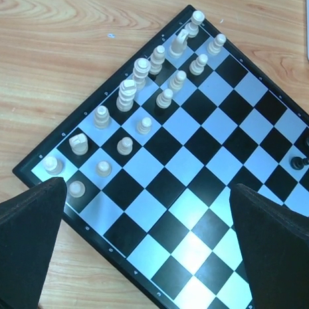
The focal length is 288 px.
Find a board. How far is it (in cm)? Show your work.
Pixel: (206, 157)
Edges: (109, 262), (279, 88)
Apparent span = √((279 - 109)² + (262 - 88)²) = 243 px
Real span ≈ 27.8 cm
Distance = focal length · real span / apparent span = 288 · 27.8 / 243 = 32.9 cm
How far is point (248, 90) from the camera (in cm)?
33.9
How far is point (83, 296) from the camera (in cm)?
28.5
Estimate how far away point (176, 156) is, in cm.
30.9
